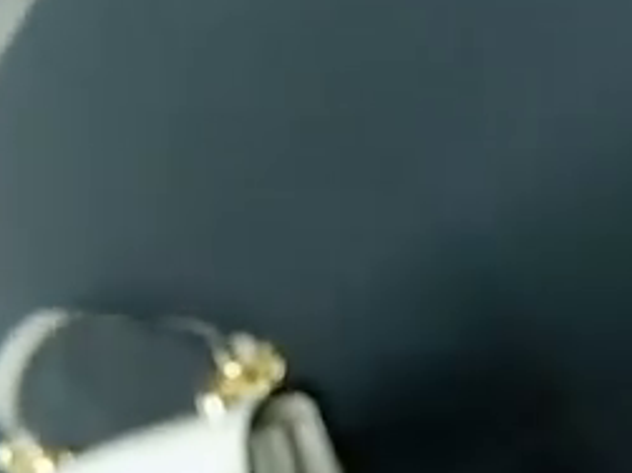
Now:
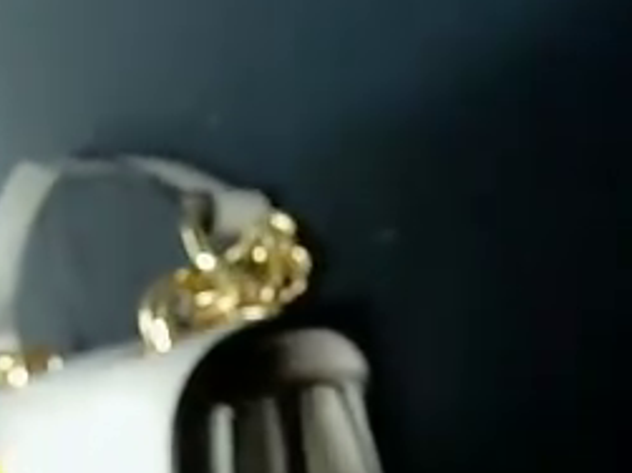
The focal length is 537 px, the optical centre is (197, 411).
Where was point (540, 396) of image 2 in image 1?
[391, 390]
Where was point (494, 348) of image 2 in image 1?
[367, 376]
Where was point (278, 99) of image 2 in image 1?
[245, 277]
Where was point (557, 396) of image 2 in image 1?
[398, 387]
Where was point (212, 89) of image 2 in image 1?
[201, 271]
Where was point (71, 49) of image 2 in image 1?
[72, 236]
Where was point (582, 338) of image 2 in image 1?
[403, 360]
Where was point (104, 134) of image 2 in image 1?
[107, 298]
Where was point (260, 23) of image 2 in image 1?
[233, 236]
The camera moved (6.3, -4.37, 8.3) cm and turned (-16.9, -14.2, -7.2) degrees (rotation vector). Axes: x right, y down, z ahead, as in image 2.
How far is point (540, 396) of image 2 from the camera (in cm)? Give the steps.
Match in image 1: (391, 390)
Lens distortion: too large to triangulate
Depth ≈ 7.0 cm
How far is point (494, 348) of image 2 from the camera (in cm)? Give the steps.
Match in image 1: (367, 376)
Lens distortion: too large to triangulate
Depth ≈ 7.5 cm
